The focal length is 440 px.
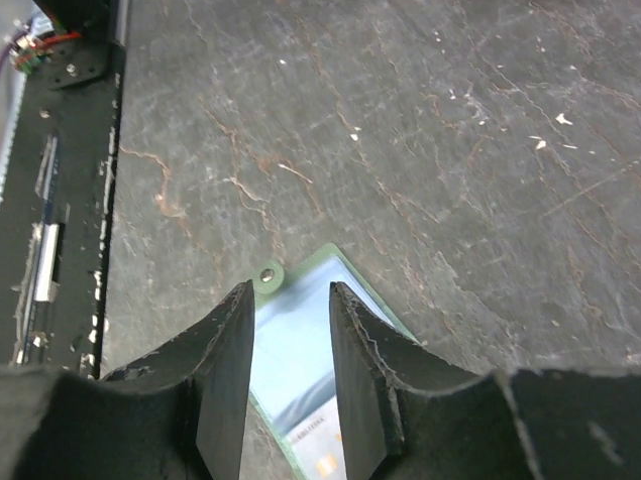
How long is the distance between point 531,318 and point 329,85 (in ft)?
0.764

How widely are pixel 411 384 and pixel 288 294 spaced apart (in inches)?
8.89

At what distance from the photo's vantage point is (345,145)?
336mm

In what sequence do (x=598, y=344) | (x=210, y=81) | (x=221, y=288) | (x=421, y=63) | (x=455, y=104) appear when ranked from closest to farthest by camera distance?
(x=598, y=344) < (x=221, y=288) < (x=455, y=104) < (x=421, y=63) < (x=210, y=81)

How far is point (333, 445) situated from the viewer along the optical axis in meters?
0.246

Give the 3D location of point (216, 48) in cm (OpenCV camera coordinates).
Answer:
(-10.0, -18.3, 41.1)

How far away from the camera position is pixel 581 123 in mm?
304

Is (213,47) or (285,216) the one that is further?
(213,47)

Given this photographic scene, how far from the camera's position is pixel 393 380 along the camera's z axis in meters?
0.069

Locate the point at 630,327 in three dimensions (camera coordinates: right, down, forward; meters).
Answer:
(0.171, 0.048, 0.249)

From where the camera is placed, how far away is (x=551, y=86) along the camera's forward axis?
0.320 metres

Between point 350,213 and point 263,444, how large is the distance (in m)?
0.161

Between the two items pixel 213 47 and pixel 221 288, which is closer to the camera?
pixel 221 288

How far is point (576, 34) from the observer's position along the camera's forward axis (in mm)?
333

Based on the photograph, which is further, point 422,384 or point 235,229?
point 235,229

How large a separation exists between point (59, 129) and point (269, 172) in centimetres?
23.0

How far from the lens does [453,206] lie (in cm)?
29.8

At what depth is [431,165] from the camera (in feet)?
1.031

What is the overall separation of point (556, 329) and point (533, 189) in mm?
92

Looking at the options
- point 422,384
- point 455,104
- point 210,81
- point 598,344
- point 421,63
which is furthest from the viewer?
point 210,81

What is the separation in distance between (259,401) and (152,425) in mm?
232

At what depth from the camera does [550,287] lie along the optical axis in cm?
26.5

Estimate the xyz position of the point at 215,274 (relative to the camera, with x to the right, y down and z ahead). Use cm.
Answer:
(-7.7, 2.5, 31.4)
